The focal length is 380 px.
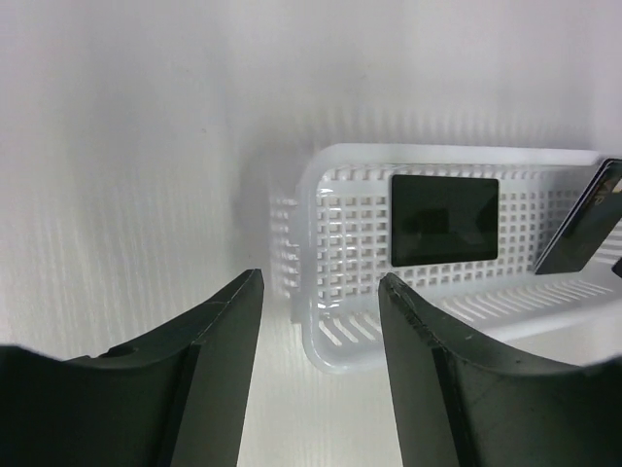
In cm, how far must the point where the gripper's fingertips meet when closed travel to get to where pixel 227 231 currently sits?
6.4

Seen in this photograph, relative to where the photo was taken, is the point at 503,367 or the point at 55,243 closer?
the point at 503,367

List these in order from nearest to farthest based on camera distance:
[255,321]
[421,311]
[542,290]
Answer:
[421,311]
[255,321]
[542,290]

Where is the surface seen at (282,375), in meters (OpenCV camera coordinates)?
(-0.019, 0.078, 0.209)

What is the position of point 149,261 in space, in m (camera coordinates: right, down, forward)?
(-0.078, 0.013, 0.177)

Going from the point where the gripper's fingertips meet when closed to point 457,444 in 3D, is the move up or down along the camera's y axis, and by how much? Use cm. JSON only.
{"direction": "down", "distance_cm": 1.7}

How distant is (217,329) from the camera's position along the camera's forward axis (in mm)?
90

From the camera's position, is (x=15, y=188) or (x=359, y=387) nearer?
(x=15, y=188)

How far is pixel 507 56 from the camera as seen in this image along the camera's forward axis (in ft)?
0.811

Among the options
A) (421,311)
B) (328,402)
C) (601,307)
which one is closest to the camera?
(421,311)

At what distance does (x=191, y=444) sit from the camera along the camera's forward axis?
0.246ft

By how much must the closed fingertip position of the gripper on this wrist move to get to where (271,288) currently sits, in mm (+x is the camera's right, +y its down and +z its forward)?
(-24, 10, 52)

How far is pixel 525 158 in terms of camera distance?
0.209 m

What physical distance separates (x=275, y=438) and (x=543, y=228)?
22.9 cm

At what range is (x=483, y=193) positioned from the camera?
246 millimetres

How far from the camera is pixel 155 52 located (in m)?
0.169

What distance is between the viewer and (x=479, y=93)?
9.50 inches

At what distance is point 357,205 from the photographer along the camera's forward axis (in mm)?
214

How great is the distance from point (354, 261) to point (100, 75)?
0.500 ft

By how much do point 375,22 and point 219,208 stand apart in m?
0.134

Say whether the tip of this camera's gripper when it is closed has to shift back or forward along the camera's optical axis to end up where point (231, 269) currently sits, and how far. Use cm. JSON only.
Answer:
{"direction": "forward", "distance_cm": 4.3}

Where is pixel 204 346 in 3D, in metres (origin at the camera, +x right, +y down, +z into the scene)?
(-0.024, 0.024, 0.080)

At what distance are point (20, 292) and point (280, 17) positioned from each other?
6.84 inches

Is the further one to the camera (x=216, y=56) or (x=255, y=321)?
(x=216, y=56)

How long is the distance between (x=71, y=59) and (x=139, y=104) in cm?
3.0

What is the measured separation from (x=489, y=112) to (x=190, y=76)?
185 millimetres

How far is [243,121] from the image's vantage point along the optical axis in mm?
187
